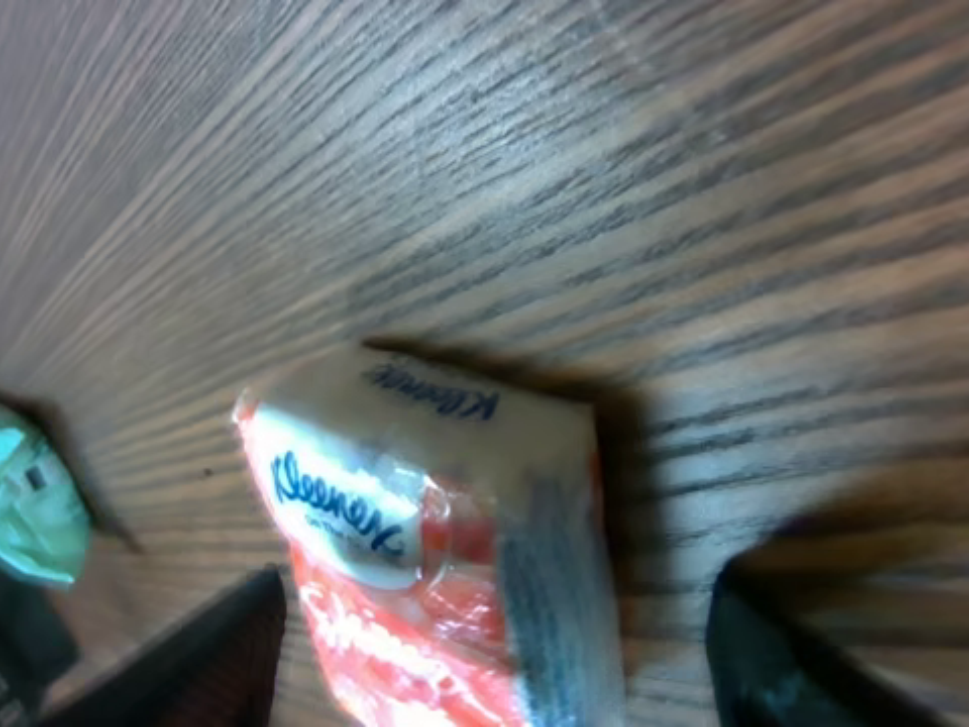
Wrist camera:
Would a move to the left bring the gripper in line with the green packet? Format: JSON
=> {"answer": true}
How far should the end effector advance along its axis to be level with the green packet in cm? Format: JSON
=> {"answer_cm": 13.9}
